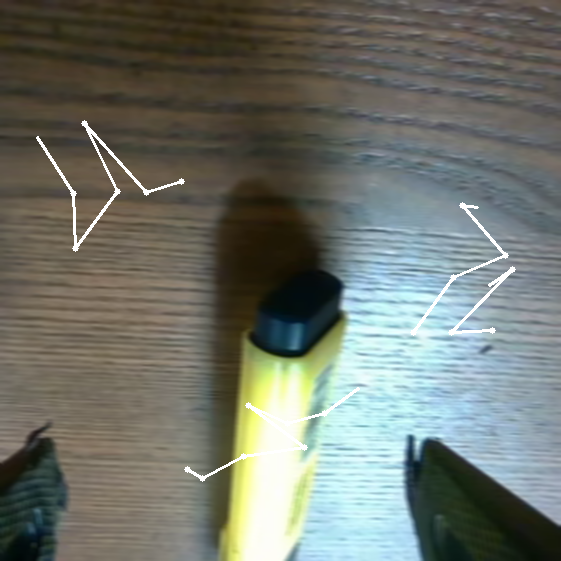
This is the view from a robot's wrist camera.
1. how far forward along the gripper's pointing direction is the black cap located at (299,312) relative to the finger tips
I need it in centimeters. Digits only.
1.3
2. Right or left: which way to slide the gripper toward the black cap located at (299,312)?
right
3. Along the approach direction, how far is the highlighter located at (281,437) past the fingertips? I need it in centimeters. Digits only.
0.9
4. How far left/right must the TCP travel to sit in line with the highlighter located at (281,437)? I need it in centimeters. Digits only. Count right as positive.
+0.9
